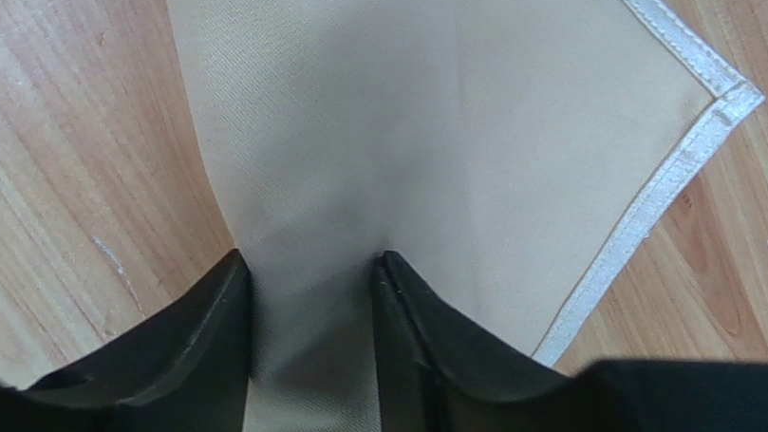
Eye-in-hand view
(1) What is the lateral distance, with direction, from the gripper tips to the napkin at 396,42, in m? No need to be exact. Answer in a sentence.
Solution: Laterally, the napkin at 396,42 lies away from the gripper tips by 0.02m to the right.
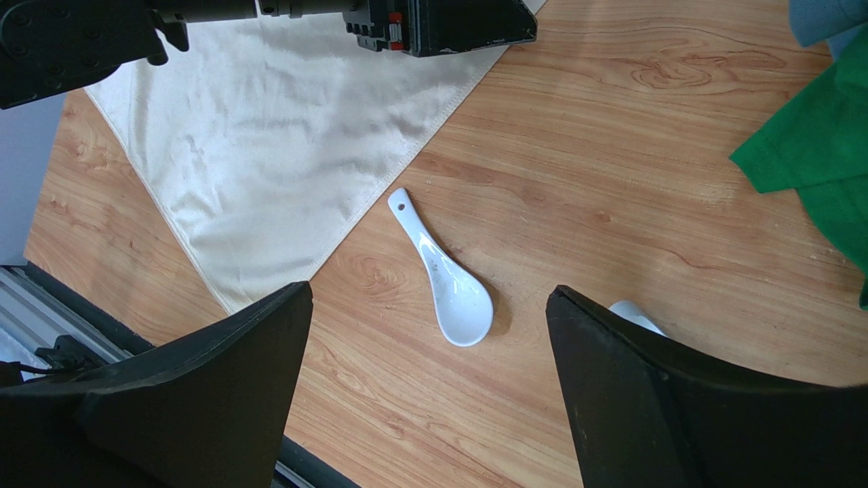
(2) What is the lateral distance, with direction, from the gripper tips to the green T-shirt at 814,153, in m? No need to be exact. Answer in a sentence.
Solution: Laterally, the green T-shirt at 814,153 lies away from the gripper tips by 0.21m to the right.
